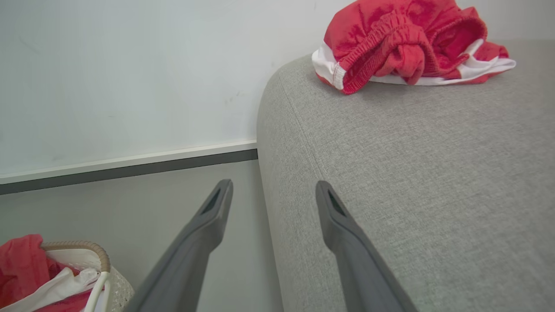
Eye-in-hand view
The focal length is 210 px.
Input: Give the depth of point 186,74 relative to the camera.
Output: around 46.1 centimetres
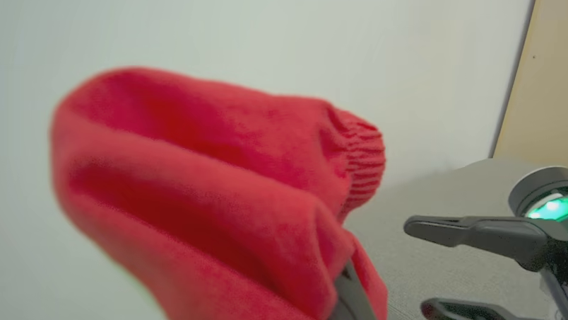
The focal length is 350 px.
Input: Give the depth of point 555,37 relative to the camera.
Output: around 115.4 centimetres
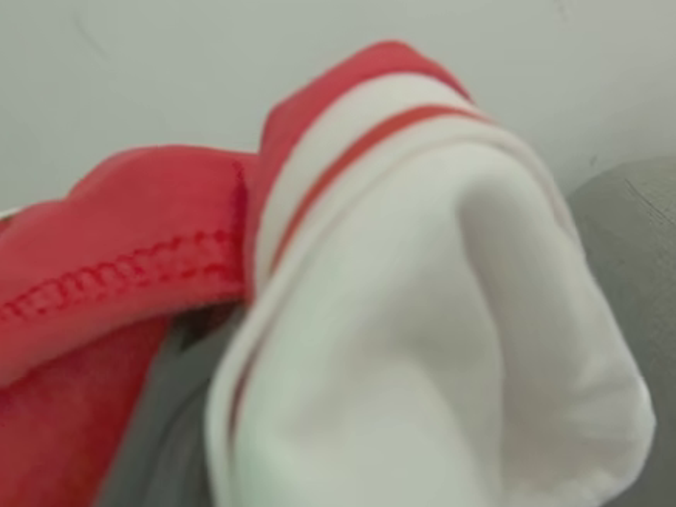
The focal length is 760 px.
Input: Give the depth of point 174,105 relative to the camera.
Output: around 64.3 centimetres
